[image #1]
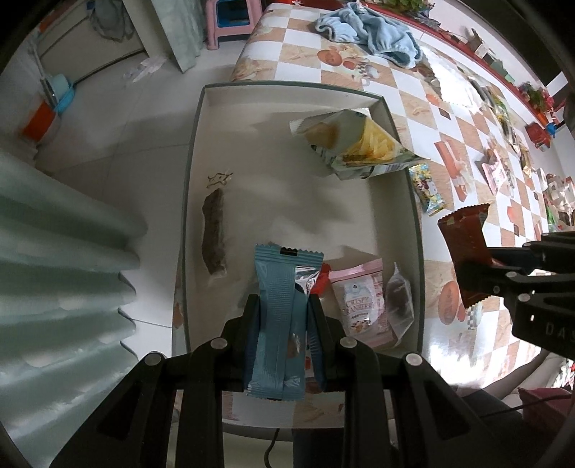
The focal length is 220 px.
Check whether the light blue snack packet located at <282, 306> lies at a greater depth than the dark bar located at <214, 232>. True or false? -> false
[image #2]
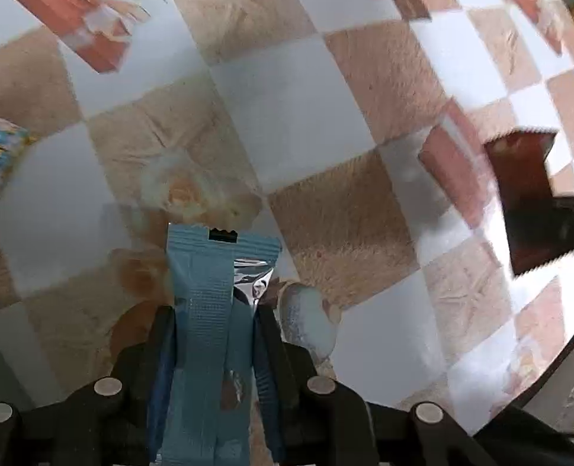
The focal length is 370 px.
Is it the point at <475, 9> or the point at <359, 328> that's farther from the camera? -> the point at <475, 9>
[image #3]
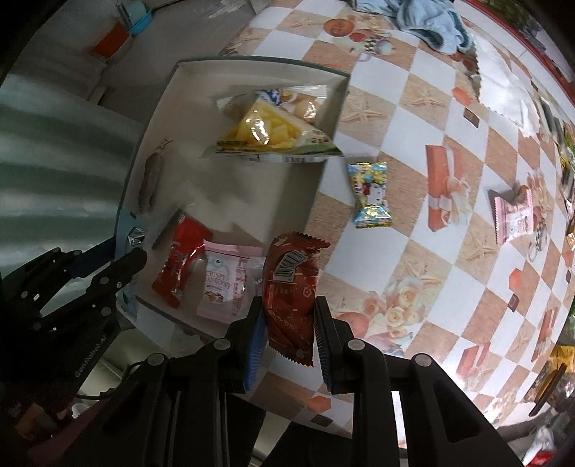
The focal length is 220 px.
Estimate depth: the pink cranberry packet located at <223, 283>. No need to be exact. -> 210 millimeters
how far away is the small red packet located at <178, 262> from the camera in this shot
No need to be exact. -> 224 millimeters
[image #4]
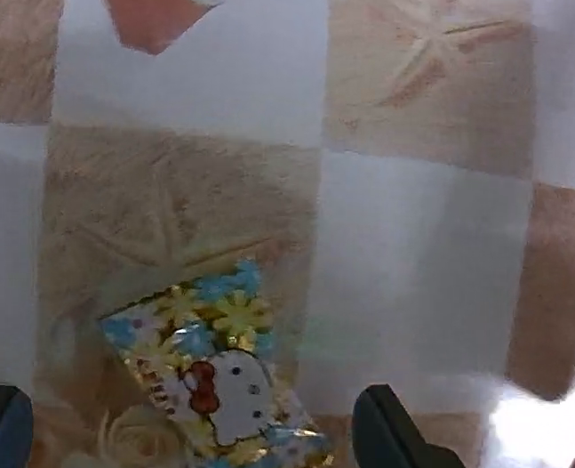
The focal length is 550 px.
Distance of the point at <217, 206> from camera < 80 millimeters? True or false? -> false
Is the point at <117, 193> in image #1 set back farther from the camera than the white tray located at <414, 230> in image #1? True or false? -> true
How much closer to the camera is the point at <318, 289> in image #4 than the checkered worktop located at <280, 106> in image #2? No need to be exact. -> 35 millimeters
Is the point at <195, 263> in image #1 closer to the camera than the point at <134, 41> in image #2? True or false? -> false
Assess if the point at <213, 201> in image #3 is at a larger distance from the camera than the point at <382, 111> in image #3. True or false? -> true
